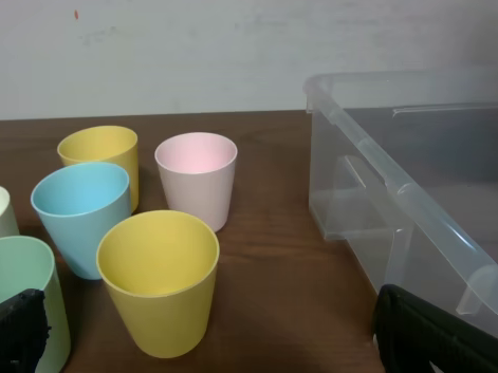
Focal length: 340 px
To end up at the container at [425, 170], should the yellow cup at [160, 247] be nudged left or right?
right

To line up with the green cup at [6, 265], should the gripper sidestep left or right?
left

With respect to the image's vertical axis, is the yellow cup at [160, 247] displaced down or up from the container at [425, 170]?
down

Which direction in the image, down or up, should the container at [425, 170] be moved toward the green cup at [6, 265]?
down

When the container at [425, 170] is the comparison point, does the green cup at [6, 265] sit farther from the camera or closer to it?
closer

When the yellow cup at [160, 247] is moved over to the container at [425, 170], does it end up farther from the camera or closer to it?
farther

